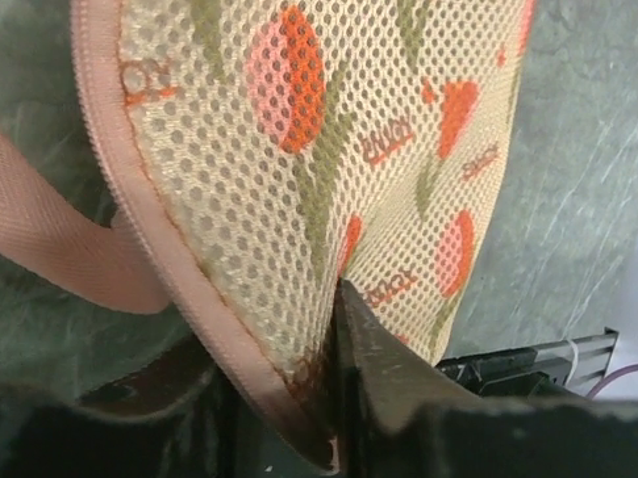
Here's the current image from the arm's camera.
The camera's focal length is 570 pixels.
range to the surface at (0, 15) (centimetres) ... 11.6
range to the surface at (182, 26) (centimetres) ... 8.9
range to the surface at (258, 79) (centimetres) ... 10.2
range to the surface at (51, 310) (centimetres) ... 14.6
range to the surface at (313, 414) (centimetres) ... 10.9
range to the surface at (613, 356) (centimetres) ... 65.6
